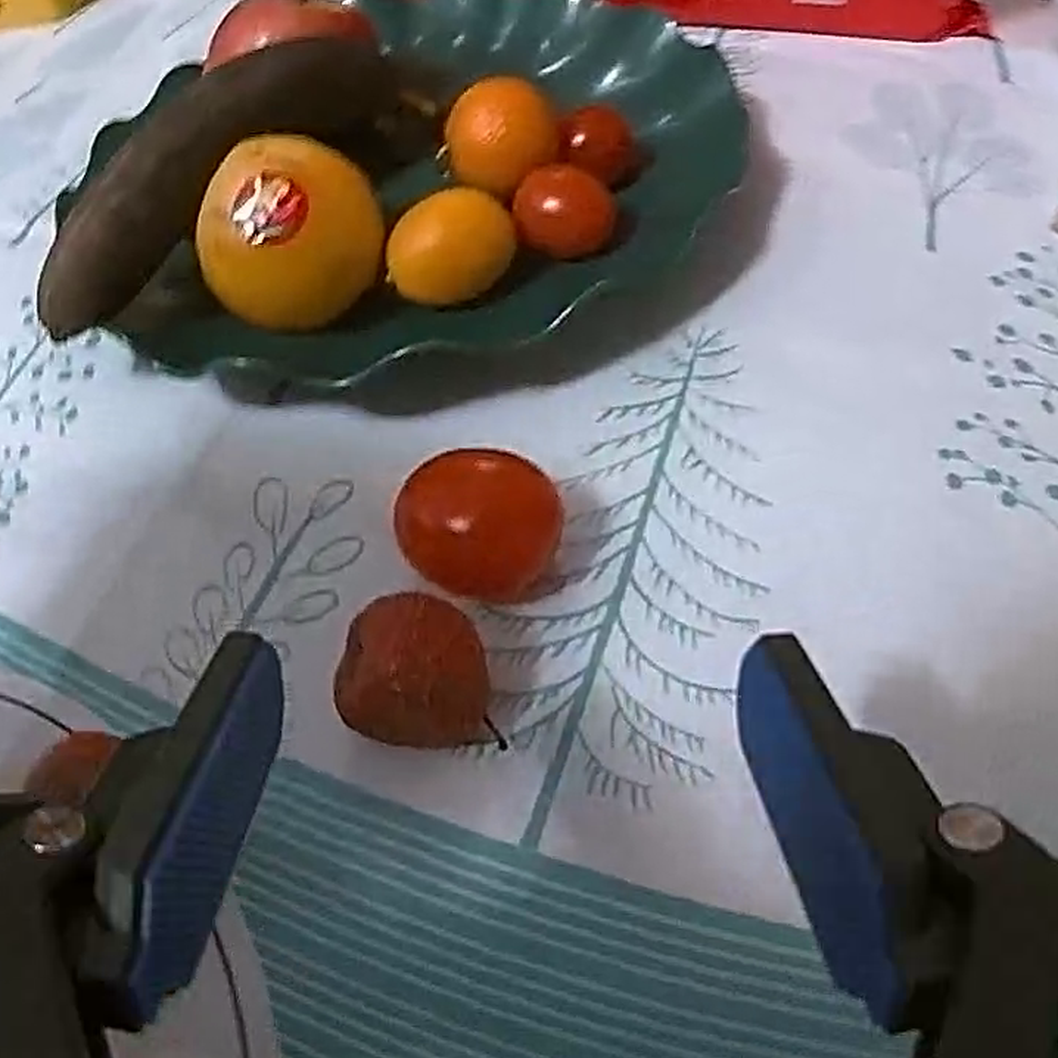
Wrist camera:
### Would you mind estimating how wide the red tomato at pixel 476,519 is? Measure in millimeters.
36

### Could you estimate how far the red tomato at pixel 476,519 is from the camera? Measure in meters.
0.186

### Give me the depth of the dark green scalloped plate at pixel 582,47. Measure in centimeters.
34.2

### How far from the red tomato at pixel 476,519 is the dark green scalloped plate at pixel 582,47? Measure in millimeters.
234

